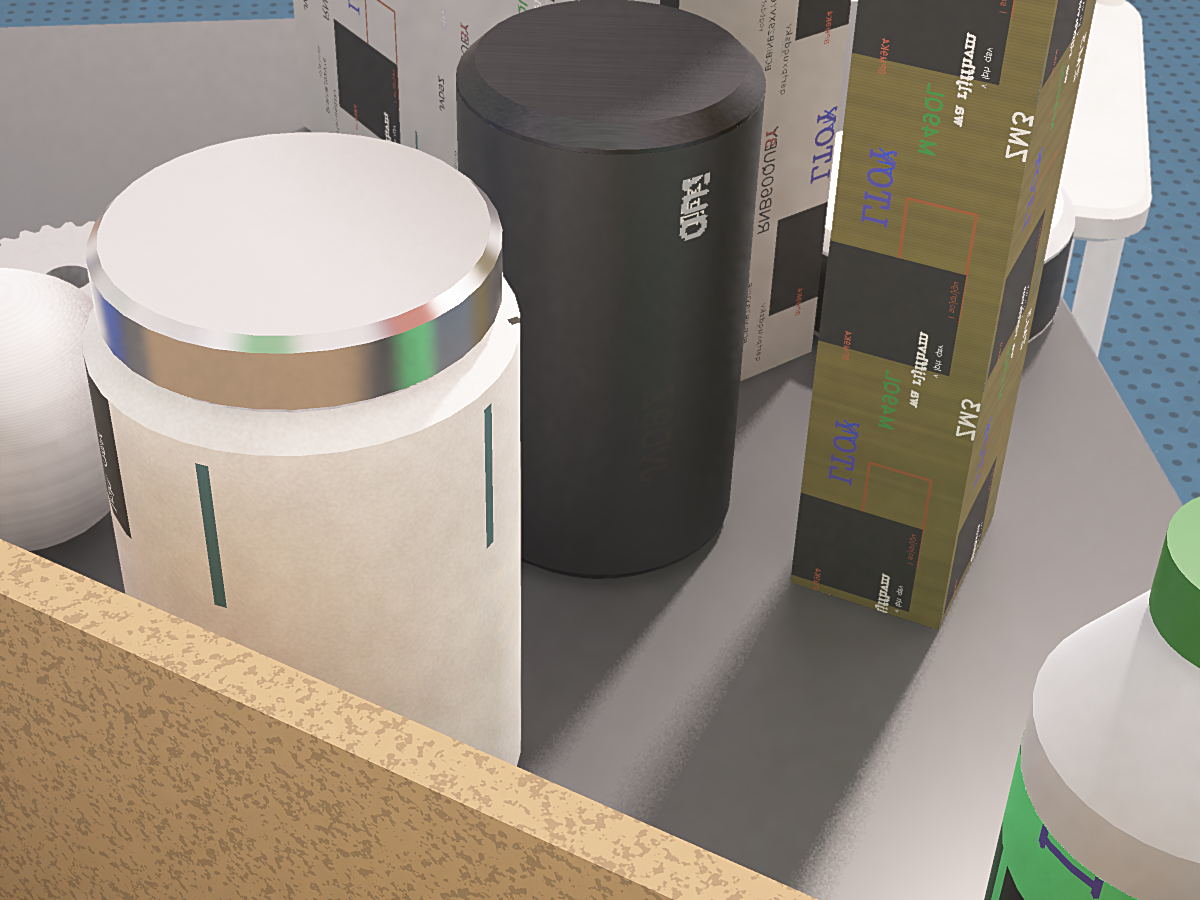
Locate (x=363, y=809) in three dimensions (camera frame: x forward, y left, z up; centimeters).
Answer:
(24.7, 3.1, -4.7)

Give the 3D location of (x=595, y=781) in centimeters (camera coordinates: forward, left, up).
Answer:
(39.8, 0.1, -7.0)

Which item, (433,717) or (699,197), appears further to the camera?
(699,197)

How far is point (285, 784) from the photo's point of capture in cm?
25.3

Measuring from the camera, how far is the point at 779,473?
48.2 cm

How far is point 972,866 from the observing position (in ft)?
1.254

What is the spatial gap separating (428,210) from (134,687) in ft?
0.345

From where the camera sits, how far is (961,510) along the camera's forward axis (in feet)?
1.360

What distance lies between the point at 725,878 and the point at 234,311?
12.7 centimetres

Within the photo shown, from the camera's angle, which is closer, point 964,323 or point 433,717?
point 433,717

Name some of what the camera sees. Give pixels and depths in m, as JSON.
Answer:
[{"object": "can", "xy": [619, 267], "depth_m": 0.390}]

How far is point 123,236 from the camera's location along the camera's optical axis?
31.6cm

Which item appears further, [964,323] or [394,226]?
[964,323]

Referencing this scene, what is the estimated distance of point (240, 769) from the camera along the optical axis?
0.843 feet

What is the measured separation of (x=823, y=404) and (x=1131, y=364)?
176.1 cm

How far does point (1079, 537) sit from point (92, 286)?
0.260 meters

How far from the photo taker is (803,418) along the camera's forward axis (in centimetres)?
50.1

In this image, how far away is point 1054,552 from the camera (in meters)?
0.460
